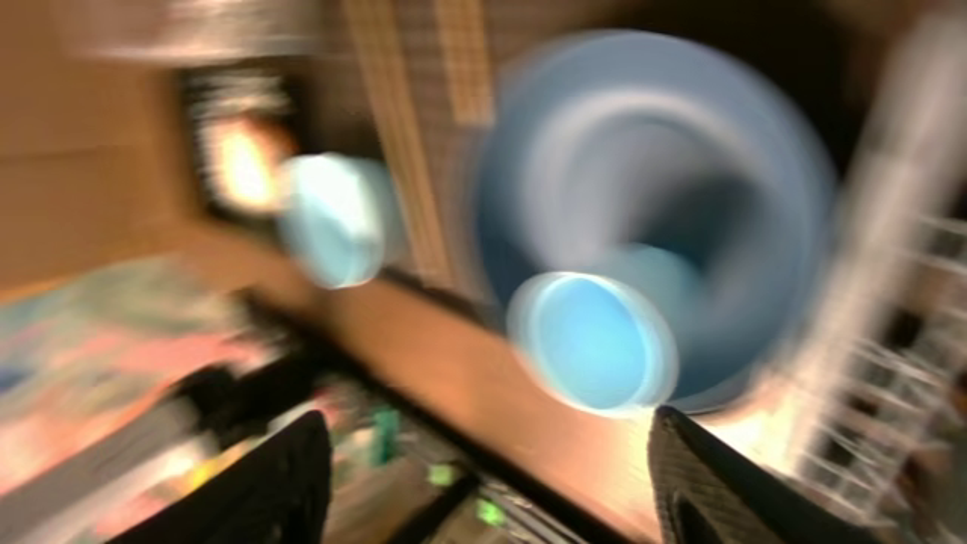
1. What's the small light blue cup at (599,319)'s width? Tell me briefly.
For the small light blue cup at (599,319), the width is 0.091m.
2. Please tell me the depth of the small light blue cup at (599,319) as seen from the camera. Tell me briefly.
The z-distance from the camera to the small light blue cup at (599,319) is 0.261m.
